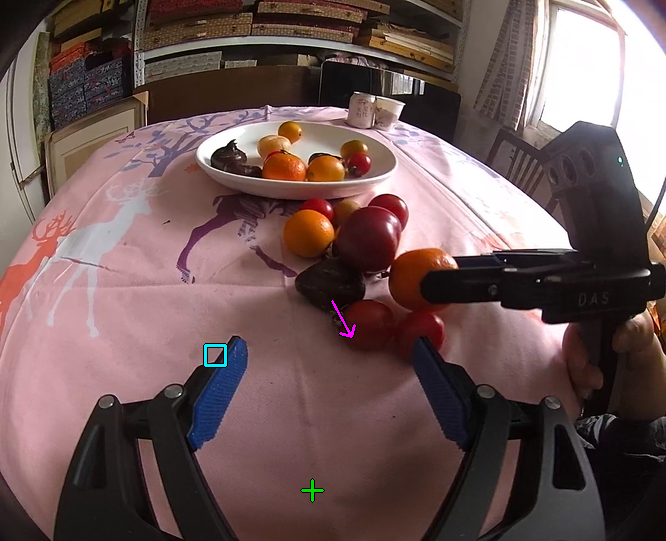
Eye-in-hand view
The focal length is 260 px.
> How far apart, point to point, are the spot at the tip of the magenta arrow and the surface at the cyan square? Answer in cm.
7.7 centimetres
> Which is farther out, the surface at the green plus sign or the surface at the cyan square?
The surface at the cyan square
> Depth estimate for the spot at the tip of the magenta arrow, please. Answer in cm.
13.5 centimetres
